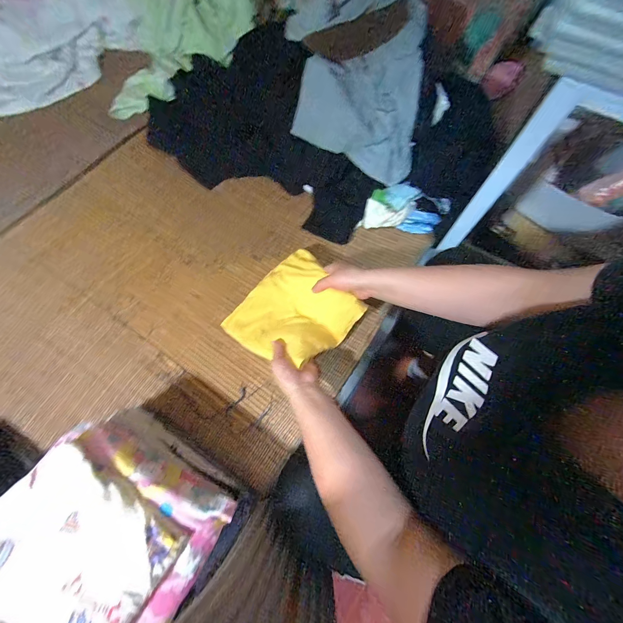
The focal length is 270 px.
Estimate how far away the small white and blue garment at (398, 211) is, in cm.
56.1
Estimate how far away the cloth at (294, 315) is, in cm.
51.0
